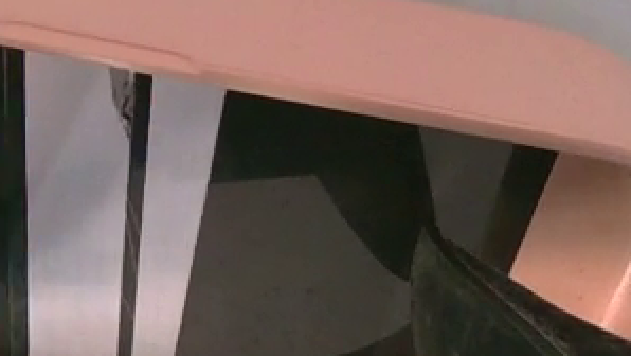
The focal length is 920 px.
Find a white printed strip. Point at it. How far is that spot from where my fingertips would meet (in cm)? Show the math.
Where the fingertips would meet: pixel (188, 254), depth ≈ 14.9 cm
White printed strip: pixel (75, 170), depth ≈ 14.2 cm
Forward = object depth - fingertip depth = 14.2 - 14.9 = -0.7 cm
Right of the fingertips ≈ -1.8 cm
Down from the fingertips ≈ -1.4 cm
Straight-line distance = √(forward² + right² + down²) = √((-0.7)² + (-1.8)² + (-1.4)²) = 2.4 cm
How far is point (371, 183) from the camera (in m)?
0.141
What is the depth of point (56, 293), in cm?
15.5
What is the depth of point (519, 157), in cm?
13.6
